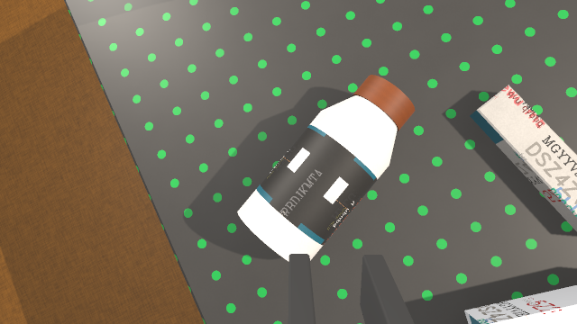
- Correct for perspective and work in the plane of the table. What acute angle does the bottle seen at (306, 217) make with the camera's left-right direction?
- 50 deg
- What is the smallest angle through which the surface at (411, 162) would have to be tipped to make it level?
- 0 deg
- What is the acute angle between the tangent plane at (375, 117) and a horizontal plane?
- 28 deg
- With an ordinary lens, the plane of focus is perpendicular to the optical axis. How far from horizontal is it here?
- 11 deg
